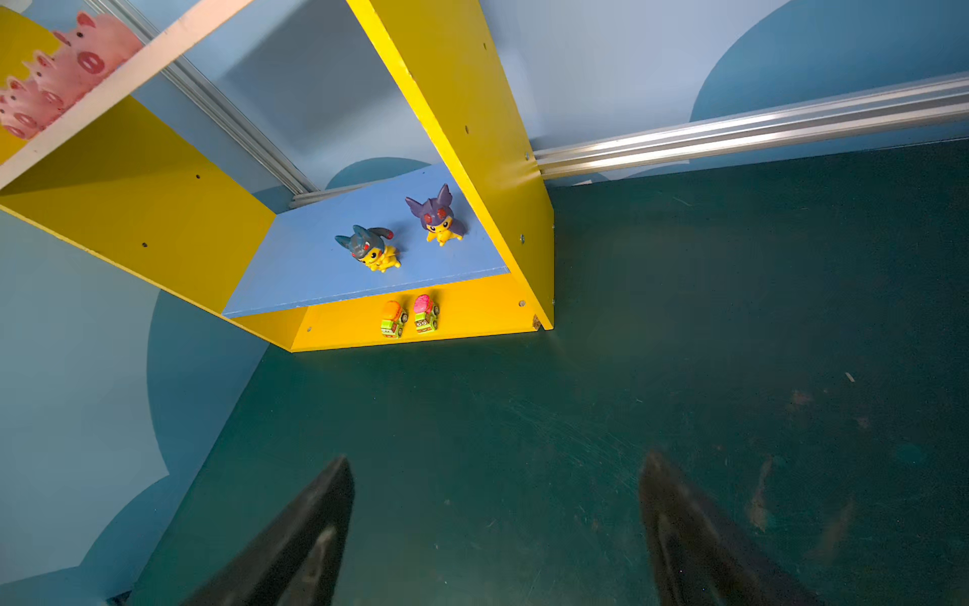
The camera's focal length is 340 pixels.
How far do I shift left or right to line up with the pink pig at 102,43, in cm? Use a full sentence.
Compared with the fingertips, the pink pig at 102,43 sits off to the side by 31.0 cm left.
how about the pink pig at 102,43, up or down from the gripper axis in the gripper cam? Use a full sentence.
As shown by the wrist cam, the gripper reaches the pink pig at 102,43 in aim by moving up.
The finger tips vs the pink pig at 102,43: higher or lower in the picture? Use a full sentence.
In the picture, the finger tips appear lower than the pink pig at 102,43.
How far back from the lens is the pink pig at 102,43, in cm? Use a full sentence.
The pink pig at 102,43 is at a depth of 27.1 cm.
